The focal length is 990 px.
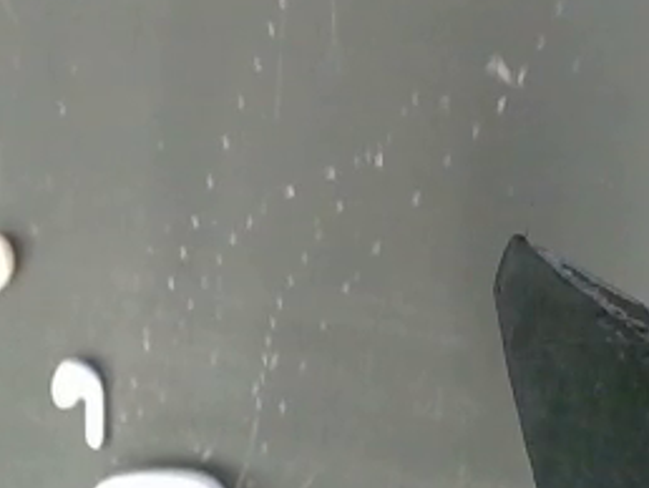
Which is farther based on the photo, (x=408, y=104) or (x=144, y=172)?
(x=144, y=172)

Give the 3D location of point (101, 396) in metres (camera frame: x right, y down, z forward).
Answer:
(-0.081, 0.055, 0.360)

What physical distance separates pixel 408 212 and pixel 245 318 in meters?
0.068

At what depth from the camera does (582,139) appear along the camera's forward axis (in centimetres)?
31.0

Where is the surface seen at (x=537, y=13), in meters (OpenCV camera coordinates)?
(0.068, -0.074, 0.316)

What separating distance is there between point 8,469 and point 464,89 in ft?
0.723

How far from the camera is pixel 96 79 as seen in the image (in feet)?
1.216

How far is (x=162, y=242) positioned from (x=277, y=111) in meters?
0.064

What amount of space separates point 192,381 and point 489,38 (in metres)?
0.155

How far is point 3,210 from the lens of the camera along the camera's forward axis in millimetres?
383

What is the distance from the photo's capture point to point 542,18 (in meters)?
0.315

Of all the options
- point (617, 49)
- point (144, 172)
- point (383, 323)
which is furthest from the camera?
point (144, 172)

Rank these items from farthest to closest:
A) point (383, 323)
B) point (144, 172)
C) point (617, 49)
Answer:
1. point (144, 172)
2. point (383, 323)
3. point (617, 49)

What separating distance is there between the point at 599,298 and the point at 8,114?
12.24 inches

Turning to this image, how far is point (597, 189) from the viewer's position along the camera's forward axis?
30.8cm

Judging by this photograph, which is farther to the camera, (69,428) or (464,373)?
(69,428)

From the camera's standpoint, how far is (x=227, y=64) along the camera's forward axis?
13.86 inches

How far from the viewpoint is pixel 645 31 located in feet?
1.000

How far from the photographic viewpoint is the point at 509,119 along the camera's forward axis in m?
0.318

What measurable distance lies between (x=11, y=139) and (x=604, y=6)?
0.227m

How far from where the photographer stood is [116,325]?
36.3cm

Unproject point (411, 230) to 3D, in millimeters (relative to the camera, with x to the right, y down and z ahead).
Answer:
(28, -5, 327)

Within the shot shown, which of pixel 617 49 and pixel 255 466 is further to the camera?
pixel 255 466
